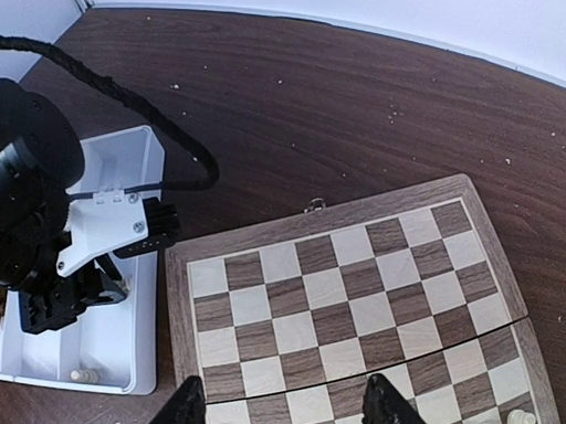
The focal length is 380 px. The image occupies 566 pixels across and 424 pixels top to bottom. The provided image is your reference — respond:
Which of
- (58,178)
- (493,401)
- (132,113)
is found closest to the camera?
(58,178)

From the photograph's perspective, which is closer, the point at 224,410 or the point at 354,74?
the point at 224,410

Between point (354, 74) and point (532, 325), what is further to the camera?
point (354, 74)

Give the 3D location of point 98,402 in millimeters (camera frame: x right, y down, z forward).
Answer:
(-169, 179, 289)

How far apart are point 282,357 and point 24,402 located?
0.921 ft

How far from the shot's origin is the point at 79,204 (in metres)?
0.24

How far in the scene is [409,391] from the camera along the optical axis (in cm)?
24.6

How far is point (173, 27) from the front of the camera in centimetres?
53.2

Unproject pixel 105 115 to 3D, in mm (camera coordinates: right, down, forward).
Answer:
(-239, -128, 455)

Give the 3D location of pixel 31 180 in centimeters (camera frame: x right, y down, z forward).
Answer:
(-12.1, -1.4, 15.3)

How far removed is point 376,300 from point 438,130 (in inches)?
8.17

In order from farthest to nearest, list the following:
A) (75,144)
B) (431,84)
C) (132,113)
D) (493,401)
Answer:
(132,113), (431,84), (493,401), (75,144)

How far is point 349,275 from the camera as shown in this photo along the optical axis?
0.29 metres

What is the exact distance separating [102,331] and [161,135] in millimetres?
232

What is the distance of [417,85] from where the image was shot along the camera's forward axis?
1.349ft

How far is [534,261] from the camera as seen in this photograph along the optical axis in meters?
0.30

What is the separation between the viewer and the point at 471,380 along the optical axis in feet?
0.79

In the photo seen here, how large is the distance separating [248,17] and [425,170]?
35.8 centimetres

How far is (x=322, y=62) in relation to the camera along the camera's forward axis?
1.464 feet

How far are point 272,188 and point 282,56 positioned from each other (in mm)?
200

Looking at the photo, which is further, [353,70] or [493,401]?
[353,70]

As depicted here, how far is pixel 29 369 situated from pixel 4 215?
0.807 ft

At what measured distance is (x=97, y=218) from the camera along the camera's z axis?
0.24 metres
